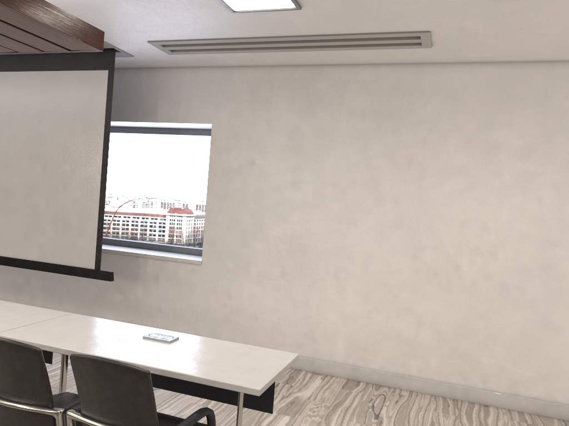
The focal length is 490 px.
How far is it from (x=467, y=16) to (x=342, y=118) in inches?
61.7

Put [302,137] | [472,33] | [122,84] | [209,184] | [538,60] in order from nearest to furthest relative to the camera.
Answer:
1. [472,33]
2. [538,60]
3. [302,137]
4. [209,184]
5. [122,84]

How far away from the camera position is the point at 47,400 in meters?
2.09

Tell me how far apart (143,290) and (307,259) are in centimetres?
189

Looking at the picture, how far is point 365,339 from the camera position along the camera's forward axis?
15.0ft

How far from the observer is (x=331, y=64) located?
4642 mm

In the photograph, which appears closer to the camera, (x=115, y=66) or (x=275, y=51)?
(x=275, y=51)

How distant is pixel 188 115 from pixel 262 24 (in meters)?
1.71

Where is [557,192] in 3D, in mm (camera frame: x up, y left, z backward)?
(169, -2245, -4058)

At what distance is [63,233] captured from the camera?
4.88m

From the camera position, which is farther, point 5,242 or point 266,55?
point 5,242

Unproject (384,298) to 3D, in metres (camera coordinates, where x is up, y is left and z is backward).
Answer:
(-0.78, -0.91, -4.50)

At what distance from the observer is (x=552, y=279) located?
407 cm

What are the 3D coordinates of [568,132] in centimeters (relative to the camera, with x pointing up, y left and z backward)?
(66, -233, -403)

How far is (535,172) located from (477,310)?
1.27 metres

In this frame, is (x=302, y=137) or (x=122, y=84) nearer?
(x=302, y=137)

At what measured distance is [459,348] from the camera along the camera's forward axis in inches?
169

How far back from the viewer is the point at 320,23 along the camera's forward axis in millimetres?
3628

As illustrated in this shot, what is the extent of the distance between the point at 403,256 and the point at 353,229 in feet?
1.67

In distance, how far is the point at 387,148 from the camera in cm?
450

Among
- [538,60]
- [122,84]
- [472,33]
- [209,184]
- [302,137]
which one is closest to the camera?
[472,33]

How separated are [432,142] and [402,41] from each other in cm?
97

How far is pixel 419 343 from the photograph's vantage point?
4.40 meters
